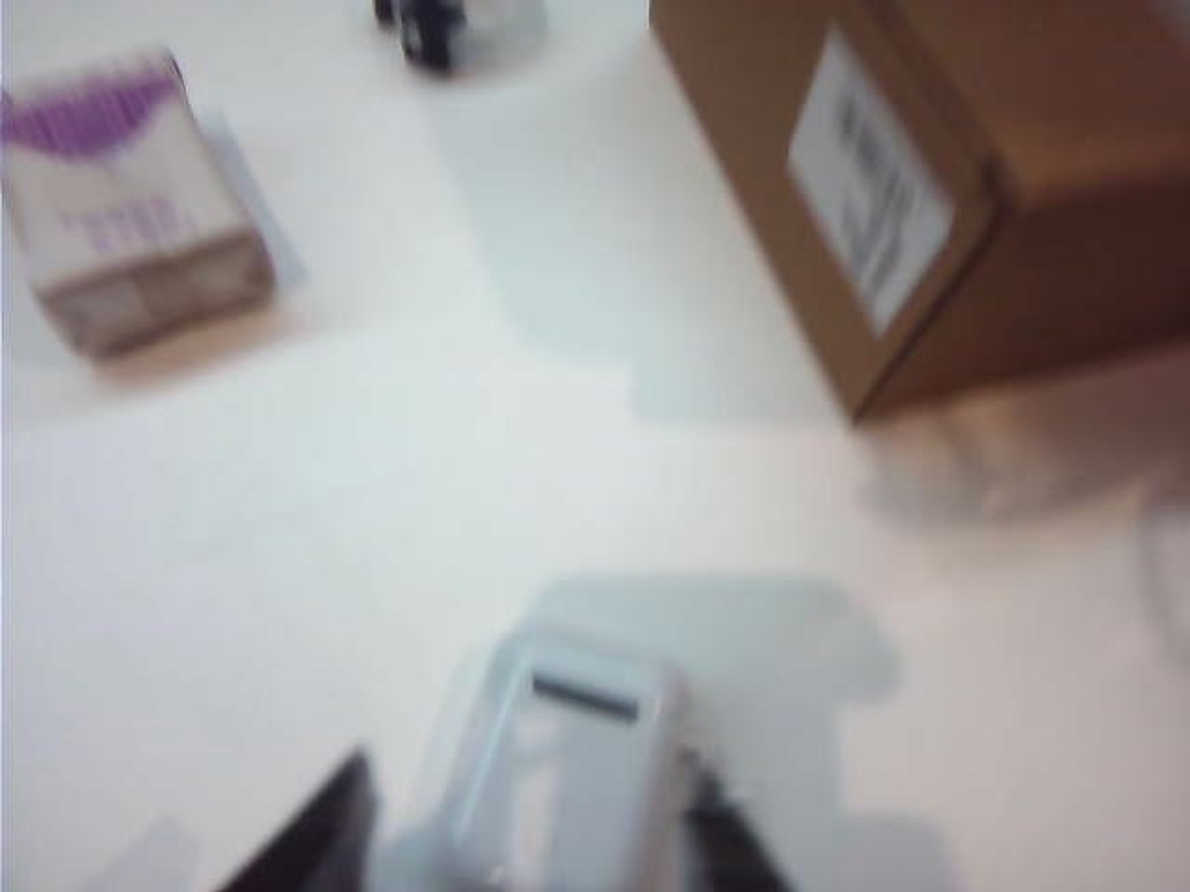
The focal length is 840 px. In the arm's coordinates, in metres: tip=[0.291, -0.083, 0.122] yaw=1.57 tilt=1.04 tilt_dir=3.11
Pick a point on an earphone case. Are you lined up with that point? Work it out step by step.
Earphone case: pixel (568, 773)
Going straight down, the gripper lands at: (536, 850)
Gap right in the image ≈ 0.005 m
Gap up in the image ≈ 0.013 m
Image right, in the arm's axes = (cos(yaw), sin(yaw)) = (cos(1.57), sin(1.57)) = (0.001, 1.000)
Image up, in the arm's axes = (-sin(yaw), cos(yaw)) = (-1.000, 0.001)
Move = gap right × image right + gap up × image up = 0.005 × (0.001, 1.000) + 0.013 × (-1.000, 0.001) = (-0.013, 0.005) m
Goal = tip + move = (0.291, -0.083) + (-0.013, 0.005) = (0.278, -0.078) m
Distance to move = √((-0.013)² + 0.005²) = 0.014 m
Lined up (within 0.02 m)? 0.014 < 0.02, so yes
